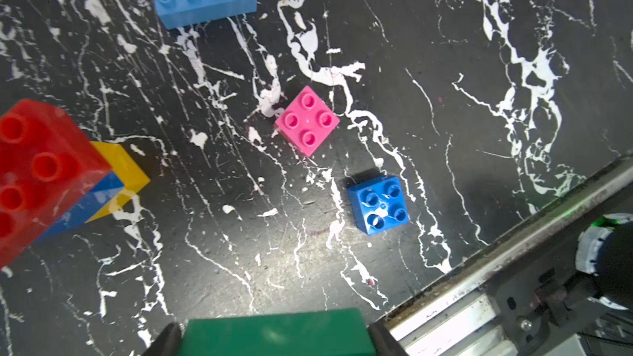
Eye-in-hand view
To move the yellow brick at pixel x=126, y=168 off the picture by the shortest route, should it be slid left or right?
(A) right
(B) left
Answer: B
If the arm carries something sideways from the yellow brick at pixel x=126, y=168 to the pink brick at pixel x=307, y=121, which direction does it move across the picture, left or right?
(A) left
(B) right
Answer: B
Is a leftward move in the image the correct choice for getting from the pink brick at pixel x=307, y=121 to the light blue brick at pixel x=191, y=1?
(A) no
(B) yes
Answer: B
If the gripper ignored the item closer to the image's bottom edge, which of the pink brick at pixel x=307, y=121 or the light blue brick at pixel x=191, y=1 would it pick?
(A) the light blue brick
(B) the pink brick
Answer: A
